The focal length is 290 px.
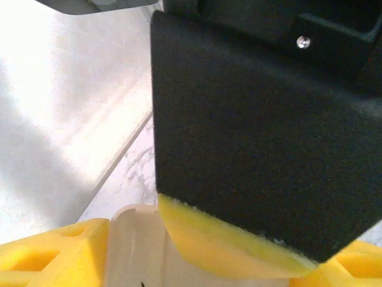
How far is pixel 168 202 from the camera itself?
63mm

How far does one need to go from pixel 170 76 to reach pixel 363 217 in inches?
1.71

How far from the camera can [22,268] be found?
0.235ft

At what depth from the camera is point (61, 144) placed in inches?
22.42

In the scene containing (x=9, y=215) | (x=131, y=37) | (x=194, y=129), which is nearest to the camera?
(x=194, y=129)

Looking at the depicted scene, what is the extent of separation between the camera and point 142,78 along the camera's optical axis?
2.400 ft

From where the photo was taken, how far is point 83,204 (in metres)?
0.61

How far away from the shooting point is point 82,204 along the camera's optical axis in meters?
0.61

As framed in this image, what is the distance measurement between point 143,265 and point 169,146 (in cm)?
4.7

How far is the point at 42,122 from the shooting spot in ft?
1.76

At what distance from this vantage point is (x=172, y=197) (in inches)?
2.47

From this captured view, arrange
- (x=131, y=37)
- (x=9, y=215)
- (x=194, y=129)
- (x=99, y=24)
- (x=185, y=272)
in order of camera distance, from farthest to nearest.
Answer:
(x=131, y=37), (x=99, y=24), (x=9, y=215), (x=185, y=272), (x=194, y=129)

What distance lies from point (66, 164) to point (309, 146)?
0.60 m

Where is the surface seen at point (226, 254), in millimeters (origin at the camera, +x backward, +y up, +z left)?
(-67, -26, -8)

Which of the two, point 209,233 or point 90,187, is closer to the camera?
point 209,233

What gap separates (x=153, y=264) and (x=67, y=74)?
0.56 metres

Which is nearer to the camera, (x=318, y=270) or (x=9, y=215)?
(x=318, y=270)

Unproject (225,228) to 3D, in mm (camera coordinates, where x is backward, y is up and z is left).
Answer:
(-61, -18, -7)

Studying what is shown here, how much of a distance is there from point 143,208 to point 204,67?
0.06 metres

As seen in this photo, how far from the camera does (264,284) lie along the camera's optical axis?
0.08 metres

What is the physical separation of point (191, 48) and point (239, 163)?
2.3cm

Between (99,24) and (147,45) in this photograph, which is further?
(147,45)

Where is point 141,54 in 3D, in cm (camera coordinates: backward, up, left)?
(-72.1, 22.4, 12.6)
